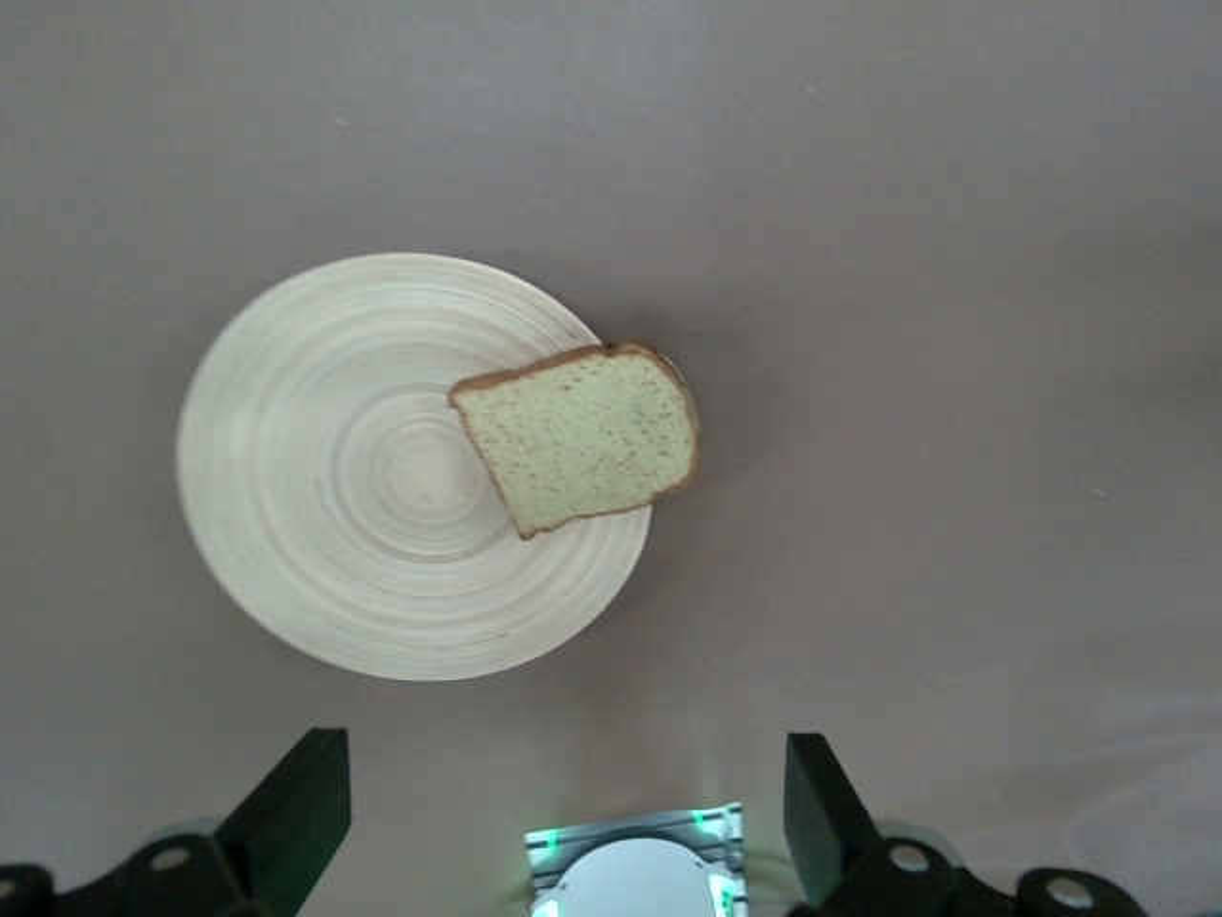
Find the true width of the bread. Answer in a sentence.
The true width of the bread is 14.3 centimetres.
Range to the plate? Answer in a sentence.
In camera coordinates, the plate has a depth of 51.5 centimetres.
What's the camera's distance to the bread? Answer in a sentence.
The bread sits 46.4 centimetres from the camera.
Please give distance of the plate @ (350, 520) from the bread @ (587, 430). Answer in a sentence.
The distance of the plate @ (350, 520) from the bread @ (587, 430) is about 18.5 centimetres.
